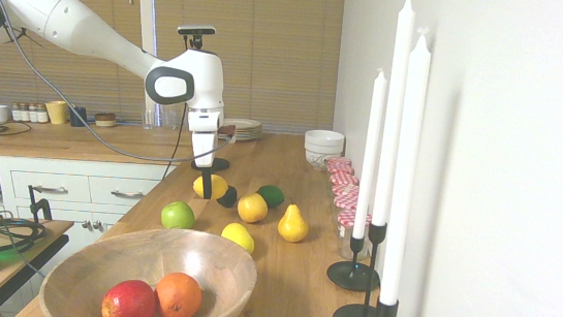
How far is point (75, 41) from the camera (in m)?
0.84
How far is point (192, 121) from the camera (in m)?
0.90
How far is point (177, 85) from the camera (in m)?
0.89
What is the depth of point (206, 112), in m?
0.93
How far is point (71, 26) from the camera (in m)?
0.82
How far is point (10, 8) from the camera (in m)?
0.80
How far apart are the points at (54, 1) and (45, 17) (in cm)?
3.5
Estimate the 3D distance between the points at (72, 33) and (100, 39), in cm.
7.0
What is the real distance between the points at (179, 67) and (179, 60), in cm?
1.7
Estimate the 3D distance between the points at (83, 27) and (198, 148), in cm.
34.1
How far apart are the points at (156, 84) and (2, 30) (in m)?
0.33
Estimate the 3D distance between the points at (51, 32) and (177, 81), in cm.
26.5
